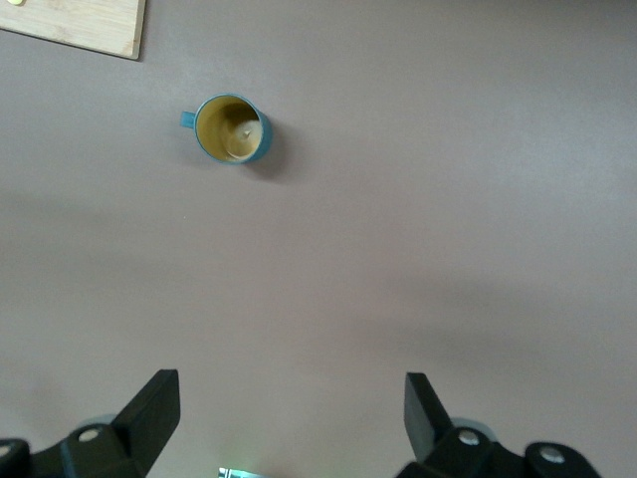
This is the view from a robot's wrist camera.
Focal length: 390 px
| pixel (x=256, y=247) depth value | 57.8 centimeters |
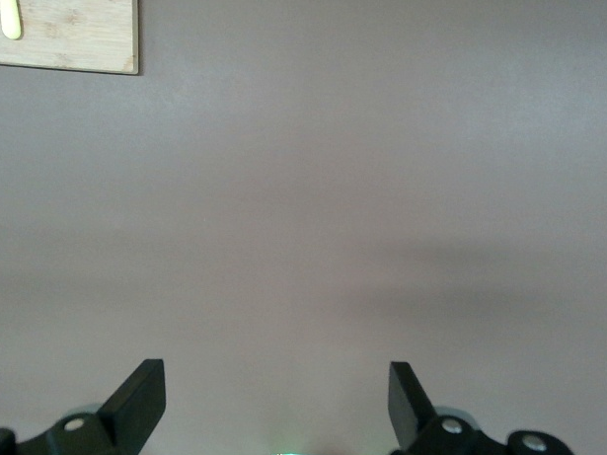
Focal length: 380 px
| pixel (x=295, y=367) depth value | 63.9 centimeters |
